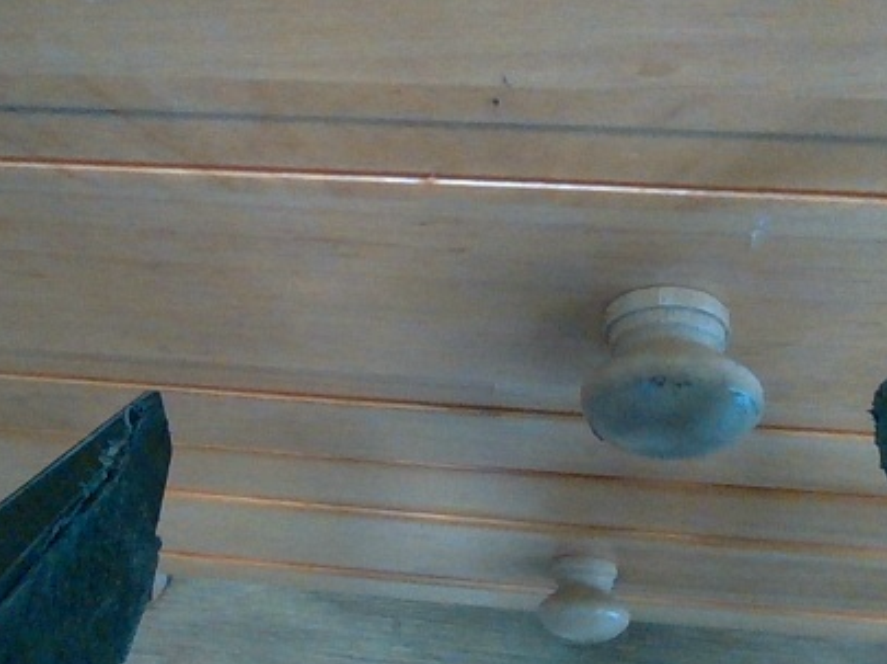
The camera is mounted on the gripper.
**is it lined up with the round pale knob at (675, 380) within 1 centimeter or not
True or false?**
False

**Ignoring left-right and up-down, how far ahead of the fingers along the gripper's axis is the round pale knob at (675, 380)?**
Approx. 17 millimeters

